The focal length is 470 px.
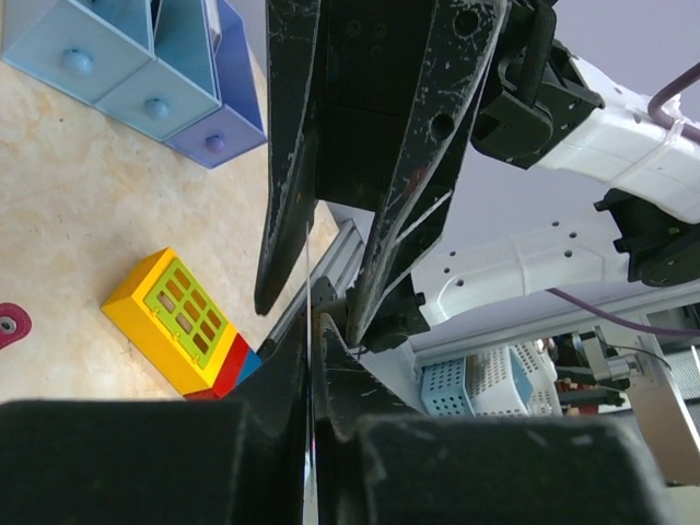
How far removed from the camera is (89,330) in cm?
30.8

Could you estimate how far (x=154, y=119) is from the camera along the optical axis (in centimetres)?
39.4

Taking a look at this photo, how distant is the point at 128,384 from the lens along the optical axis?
325 mm

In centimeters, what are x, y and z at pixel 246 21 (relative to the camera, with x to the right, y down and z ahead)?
(-16.0, -37.0, 71.1)

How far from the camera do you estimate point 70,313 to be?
11.79 inches

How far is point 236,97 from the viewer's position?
485 millimetres

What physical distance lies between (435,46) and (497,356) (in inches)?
31.27

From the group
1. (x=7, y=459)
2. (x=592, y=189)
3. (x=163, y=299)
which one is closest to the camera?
(x=7, y=459)

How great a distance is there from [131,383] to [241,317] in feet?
0.50

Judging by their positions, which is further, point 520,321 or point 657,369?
point 657,369

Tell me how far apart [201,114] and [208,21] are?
0.10 metres

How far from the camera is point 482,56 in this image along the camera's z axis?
0.16 m

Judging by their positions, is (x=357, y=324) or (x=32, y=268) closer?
(x=357, y=324)

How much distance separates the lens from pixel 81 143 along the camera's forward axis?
0.35 m

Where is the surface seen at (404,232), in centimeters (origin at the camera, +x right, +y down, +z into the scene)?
(2.0, -1.1, 17.9)

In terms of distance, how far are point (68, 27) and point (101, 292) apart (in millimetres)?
181

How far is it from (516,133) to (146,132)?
12.53 inches

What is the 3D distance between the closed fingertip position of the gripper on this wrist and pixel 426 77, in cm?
9.1

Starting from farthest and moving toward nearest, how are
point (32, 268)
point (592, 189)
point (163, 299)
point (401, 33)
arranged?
point (592, 189) > point (163, 299) > point (32, 268) > point (401, 33)

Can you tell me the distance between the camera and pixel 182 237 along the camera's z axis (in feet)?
1.40

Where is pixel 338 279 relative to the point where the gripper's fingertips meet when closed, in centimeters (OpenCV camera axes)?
(-0.7, 0.6, 57.4)

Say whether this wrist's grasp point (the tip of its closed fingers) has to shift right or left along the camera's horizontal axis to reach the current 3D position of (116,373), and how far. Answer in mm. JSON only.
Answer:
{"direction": "left", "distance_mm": 152}

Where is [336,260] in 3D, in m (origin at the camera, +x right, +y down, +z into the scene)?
(-0.023, -0.002, 0.734)

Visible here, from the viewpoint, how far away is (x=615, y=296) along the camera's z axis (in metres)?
0.79

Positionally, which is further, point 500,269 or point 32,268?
point 500,269

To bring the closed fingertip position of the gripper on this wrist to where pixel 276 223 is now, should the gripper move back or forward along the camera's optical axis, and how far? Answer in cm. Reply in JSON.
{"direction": "forward", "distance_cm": 2.5}

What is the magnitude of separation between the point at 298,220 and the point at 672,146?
0.29 metres
